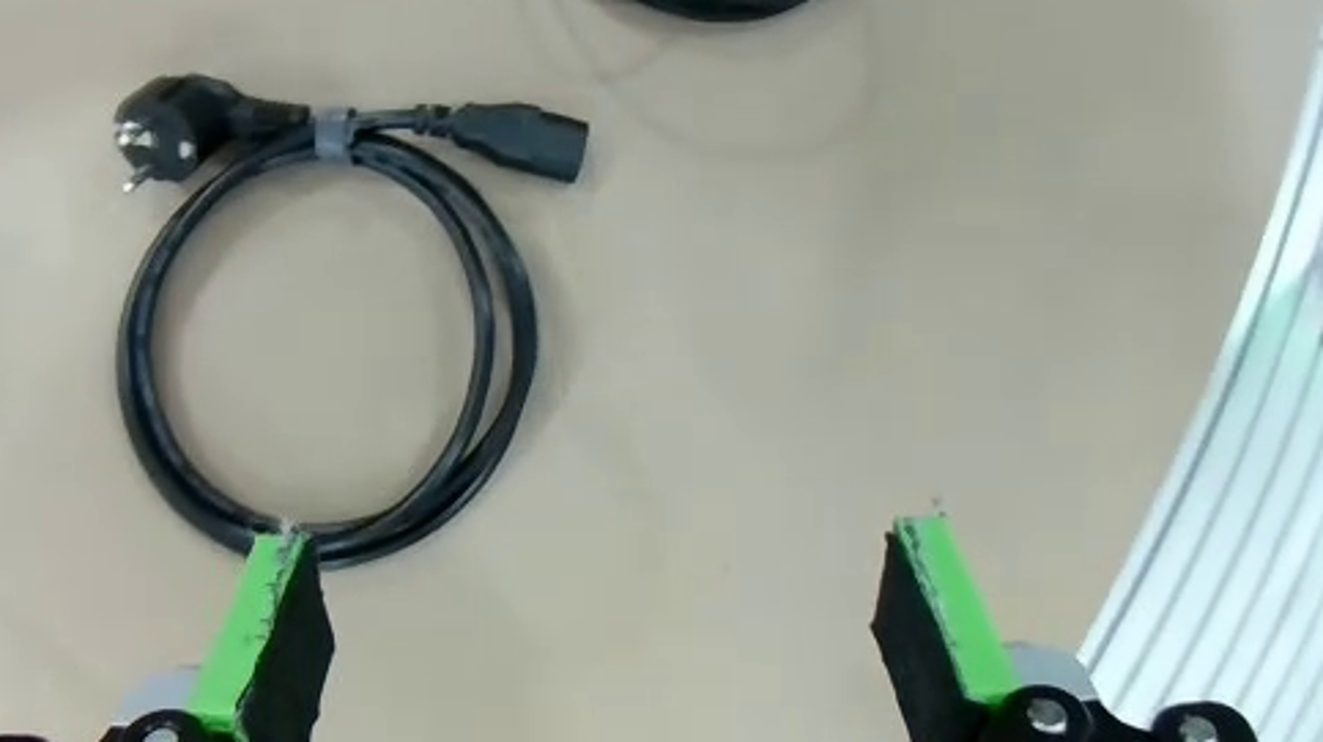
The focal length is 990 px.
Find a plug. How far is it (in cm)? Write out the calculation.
Position in the image: (530, 138)
Edges: (447, 114), (580, 155)
Apparent size = √((580 − 447)² + (155 − 114)²) = 139 px
Physical size ≈ 4.9 cm
Depth = focal length × physical size / apparent size = 990 × 4.9 / 139 = 34.9 cm
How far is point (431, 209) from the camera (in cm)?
34.3
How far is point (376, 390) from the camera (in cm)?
34.3
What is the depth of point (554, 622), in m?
0.34
